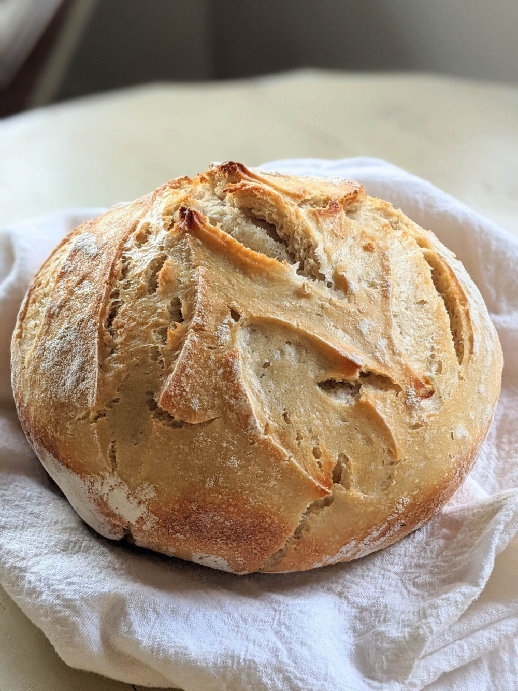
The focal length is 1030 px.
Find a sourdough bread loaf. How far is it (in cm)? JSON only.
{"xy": [257, 369], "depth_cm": 44.6}
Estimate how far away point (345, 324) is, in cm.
45.4
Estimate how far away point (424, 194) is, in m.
0.594
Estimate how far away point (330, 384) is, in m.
0.454
